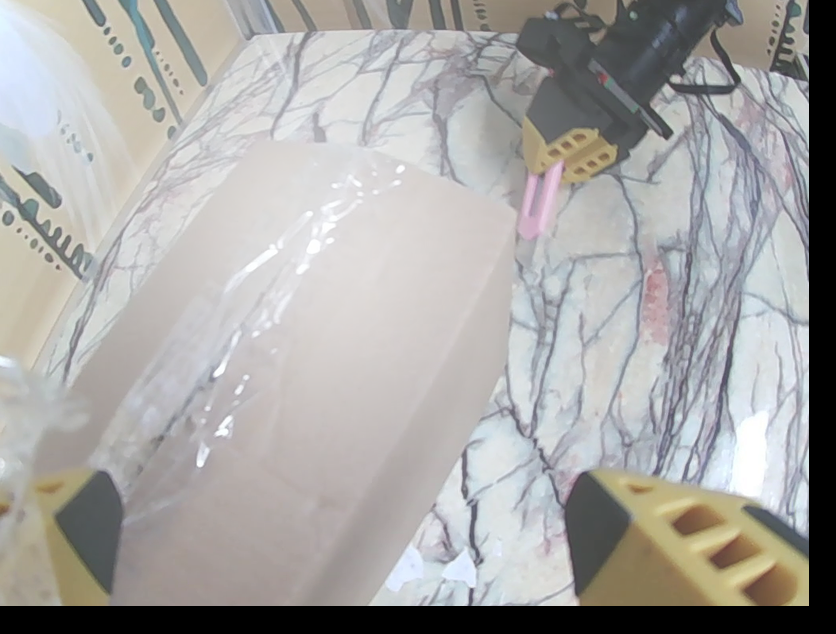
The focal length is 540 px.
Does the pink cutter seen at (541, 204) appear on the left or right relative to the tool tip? Right
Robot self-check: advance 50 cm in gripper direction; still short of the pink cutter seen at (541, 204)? No
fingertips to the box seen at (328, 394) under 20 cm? Yes
